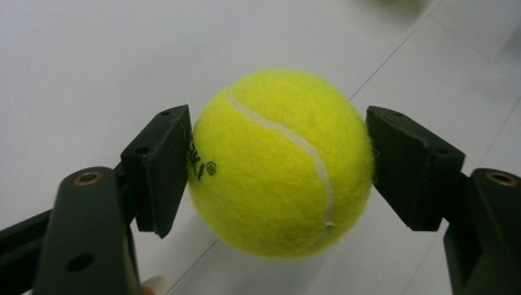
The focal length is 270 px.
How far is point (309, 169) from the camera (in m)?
0.08
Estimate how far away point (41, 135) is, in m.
0.15
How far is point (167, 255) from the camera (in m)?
0.14
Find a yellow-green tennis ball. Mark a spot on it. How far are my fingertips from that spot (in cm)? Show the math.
Where the fingertips would meet: at (271, 135), depth ≈ 10.8 cm
Yellow-green tennis ball: at (280, 161), depth ≈ 8.1 cm
Ahead = object depth - fingertip depth = 8.1 - 10.8 = -2.7 cm
Right of the fingertips ≈ 0.2 cm
Down from the fingertips ≈ 0.9 cm
Total distance = √(ahead² + right² + down²) = √((-2.7)² + 0.2² + 0.9²) = 2.9 cm
